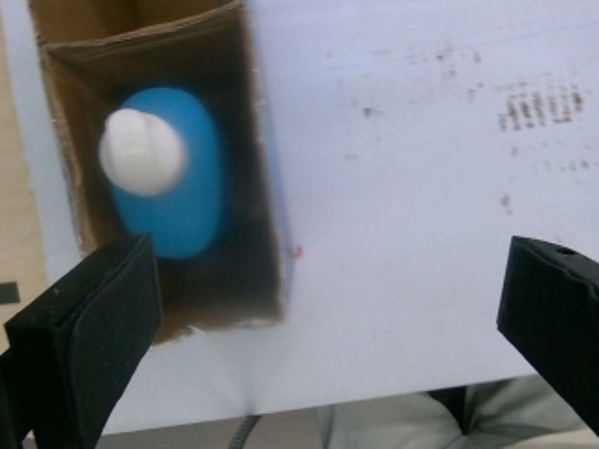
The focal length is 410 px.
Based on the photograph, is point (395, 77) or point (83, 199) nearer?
point (83, 199)

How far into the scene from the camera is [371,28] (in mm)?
346

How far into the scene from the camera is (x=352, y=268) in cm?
36.4

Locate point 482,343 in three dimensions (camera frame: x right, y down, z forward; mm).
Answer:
(165, 108, 372)

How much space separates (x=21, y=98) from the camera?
35.6cm

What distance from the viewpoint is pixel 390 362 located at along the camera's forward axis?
0.372 m

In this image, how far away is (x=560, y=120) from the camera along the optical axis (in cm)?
35.5

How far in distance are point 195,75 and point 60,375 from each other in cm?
22.5

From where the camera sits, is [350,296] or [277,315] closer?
[277,315]

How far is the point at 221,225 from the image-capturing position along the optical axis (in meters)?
0.212

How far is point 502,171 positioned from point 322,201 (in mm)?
159

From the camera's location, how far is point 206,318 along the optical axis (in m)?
0.216

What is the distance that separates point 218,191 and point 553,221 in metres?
0.311

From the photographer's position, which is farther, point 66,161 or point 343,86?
point 343,86

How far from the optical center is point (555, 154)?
0.358 m

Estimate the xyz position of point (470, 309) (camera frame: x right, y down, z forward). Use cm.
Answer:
(15.4, 7.7, 36.9)

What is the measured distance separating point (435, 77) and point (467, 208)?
117 millimetres

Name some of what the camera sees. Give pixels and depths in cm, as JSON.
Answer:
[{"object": "blue bottle", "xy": [173, 184], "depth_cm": 17.1}]
